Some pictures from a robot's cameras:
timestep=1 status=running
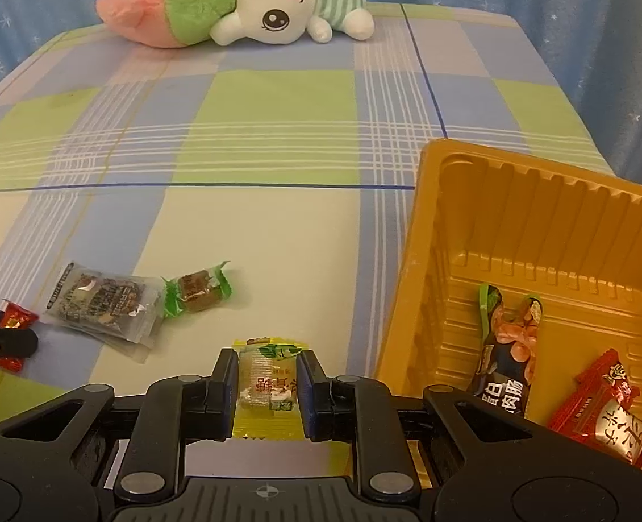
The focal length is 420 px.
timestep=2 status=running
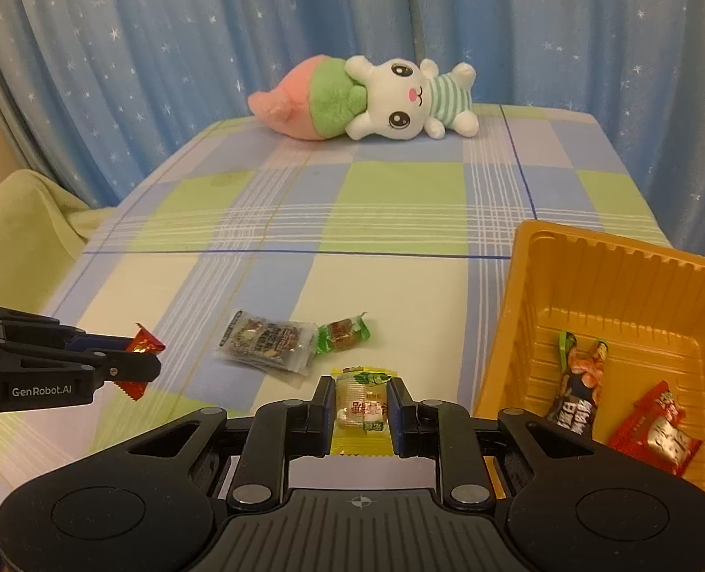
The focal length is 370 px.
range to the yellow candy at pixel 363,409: 12 centimetres
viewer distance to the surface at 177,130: 88 centimetres
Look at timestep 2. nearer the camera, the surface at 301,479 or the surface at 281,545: the surface at 281,545
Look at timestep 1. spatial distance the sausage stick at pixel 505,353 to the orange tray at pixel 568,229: 10 centimetres
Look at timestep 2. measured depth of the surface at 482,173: 42 centimetres
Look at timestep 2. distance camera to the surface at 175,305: 36 centimetres
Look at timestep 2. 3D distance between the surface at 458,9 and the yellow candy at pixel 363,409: 73 centimetres
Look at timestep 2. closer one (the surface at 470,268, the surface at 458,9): the surface at 470,268
